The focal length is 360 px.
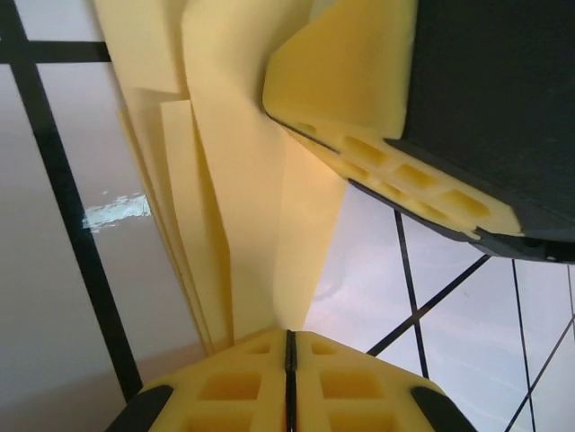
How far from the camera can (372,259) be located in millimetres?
122

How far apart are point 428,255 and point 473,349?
0.063 meters

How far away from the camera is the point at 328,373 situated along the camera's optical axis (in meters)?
0.071

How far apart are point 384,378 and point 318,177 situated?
0.058 metres

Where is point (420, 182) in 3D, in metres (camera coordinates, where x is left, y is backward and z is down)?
(-0.029, -0.077, -0.008)

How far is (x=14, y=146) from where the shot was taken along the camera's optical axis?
2.43 inches

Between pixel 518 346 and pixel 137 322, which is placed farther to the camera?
pixel 518 346

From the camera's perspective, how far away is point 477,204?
73 millimetres

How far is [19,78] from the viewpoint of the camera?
0.203 feet

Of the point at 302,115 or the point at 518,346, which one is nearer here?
the point at 302,115

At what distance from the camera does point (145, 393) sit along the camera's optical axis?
6.2cm

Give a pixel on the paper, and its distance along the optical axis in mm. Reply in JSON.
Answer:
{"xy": [243, 179], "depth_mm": 90}

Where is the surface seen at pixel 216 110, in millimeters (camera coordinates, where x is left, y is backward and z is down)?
(17, -85, -26)

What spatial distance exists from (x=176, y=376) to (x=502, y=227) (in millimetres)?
73

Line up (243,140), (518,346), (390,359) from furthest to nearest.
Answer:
(518,346) > (390,359) > (243,140)

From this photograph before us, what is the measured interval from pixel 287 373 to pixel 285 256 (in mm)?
33

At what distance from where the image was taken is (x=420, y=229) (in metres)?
0.141

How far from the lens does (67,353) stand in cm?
6.7
